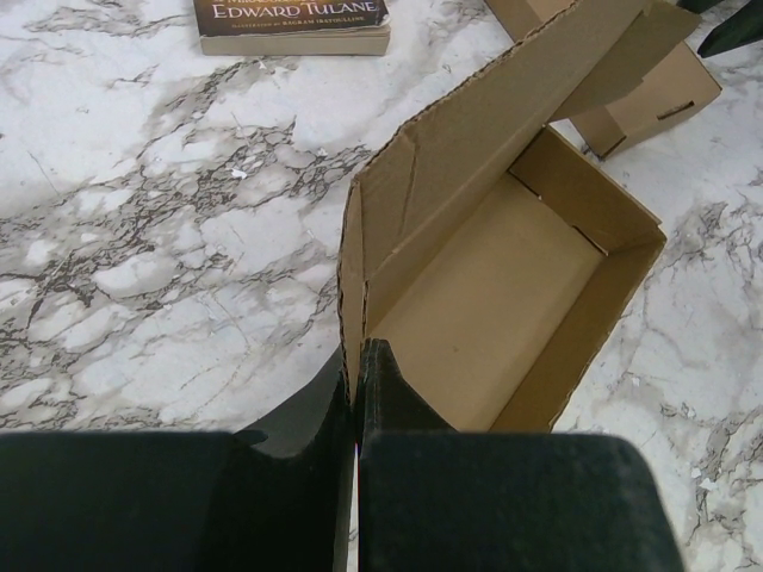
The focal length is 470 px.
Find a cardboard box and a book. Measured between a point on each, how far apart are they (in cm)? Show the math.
Cardboard box: pixel (496, 256), depth ≈ 30.1 cm
Book: pixel (234, 26), depth ≈ 29.8 cm
Difference in the image plane ≈ 22.5 cm
Depth difference = 30.1 - 29.8 = 0.3 cm
Total distance = sqrt(difference in the image plane^2 + depth difference^2) = sqrt(22.5^2 + 0.3^2) = 22.5 cm
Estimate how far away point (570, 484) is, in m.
0.031
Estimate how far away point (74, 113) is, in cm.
26.7
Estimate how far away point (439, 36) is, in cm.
36.7
